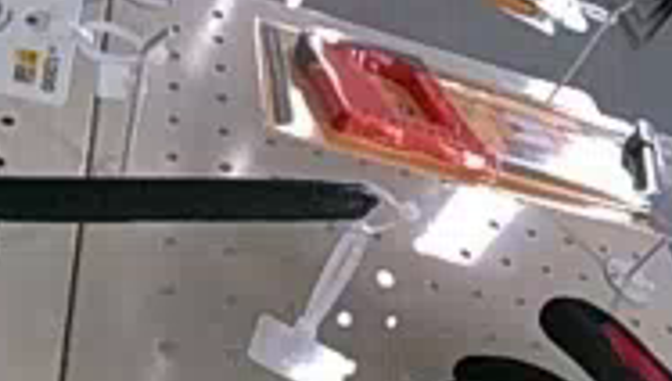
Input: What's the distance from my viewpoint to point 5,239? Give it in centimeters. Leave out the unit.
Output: 33.1
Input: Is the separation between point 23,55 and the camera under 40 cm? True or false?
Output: true
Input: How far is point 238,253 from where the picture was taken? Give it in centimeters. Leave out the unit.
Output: 38.4
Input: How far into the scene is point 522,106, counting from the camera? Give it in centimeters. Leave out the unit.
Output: 43.6
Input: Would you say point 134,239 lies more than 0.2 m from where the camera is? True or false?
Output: true
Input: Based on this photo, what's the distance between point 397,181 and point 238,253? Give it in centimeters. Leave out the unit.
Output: 13.4
